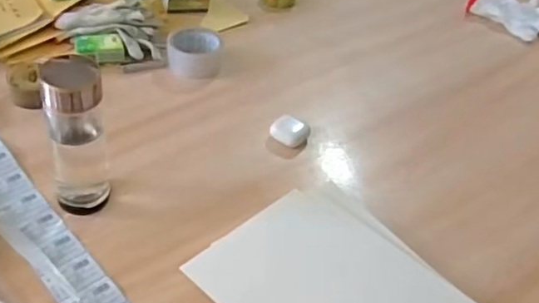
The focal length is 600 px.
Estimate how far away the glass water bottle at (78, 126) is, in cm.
67.6
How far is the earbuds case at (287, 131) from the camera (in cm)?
84.8
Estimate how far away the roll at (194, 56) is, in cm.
95.3
